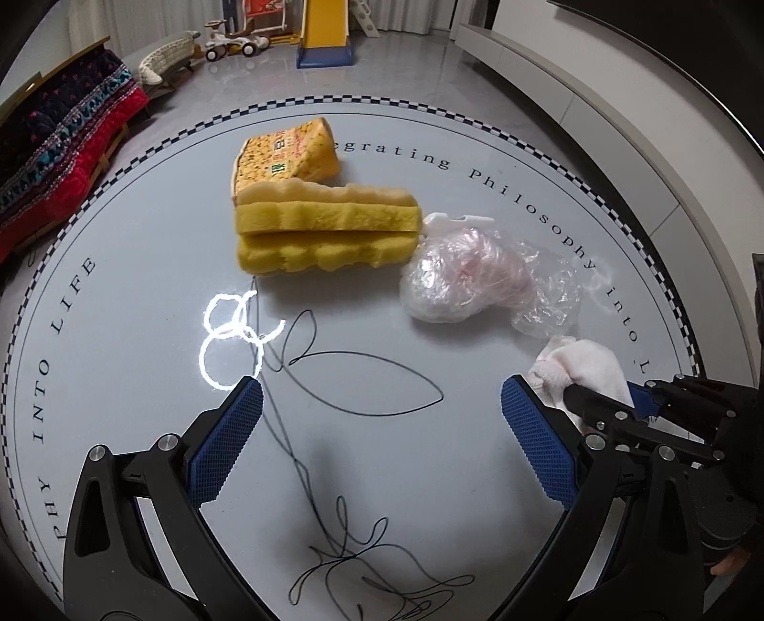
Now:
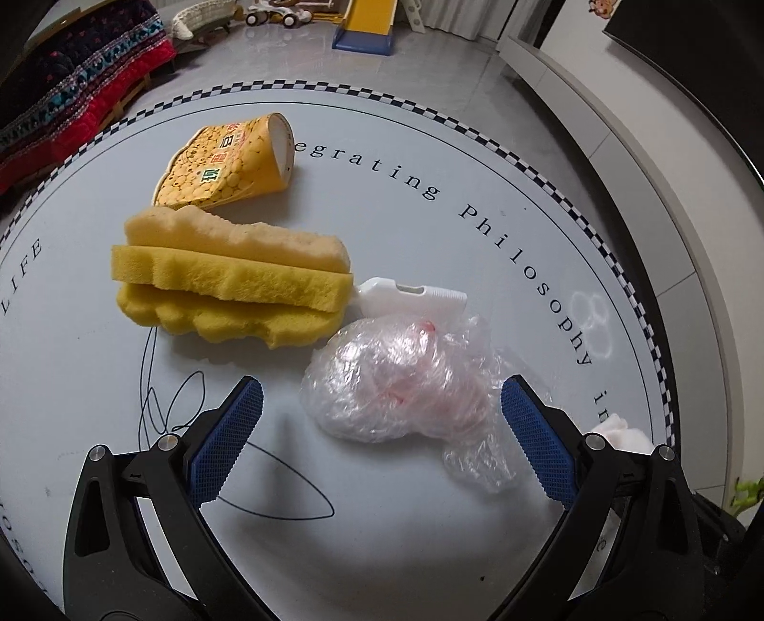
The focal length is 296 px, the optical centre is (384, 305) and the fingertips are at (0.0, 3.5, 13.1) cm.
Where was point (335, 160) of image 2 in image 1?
[366, 152]
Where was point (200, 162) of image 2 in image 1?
[263, 161]
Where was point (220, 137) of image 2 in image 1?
[270, 143]
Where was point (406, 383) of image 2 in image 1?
[474, 261]
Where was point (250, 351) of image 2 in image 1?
[352, 281]
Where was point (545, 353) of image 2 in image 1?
[553, 247]
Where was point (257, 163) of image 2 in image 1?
[321, 152]
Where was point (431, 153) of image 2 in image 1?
[435, 136]
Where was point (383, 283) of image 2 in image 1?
[439, 215]
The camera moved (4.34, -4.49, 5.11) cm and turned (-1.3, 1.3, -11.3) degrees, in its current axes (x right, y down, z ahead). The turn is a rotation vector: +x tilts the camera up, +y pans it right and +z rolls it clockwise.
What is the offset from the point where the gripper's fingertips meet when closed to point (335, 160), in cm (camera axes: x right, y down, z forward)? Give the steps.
Same point in image 1: (366, 152)
Lens distortion: too large to triangulate
Estimated depth: about 20.5 cm
Right of the camera: about -3.7 cm
Down from the camera: about -11.0 cm
From the fingertips = (right, down, depth) - fingertips = (-3.7, -11.0, 20.5) - (0.0, 3.5, 13.1) = (-3.7, -14.5, 7.4) cm
Would the fingertips close on that exact spot? no
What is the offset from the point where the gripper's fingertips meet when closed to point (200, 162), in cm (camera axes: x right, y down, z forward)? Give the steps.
Same point in image 1: (263, 161)
Lens distortion: too large to triangulate
Estimated depth: about 15.2 cm
Right of the camera: about -12.2 cm
Down from the camera: about -9.5 cm
From the fingertips = (right, down, depth) - fingertips = (-12.2, -9.5, 15.2) - (0.0, 3.5, 13.1) = (-12.2, -13.0, 2.1) cm
Would the fingertips close on that exact spot? no
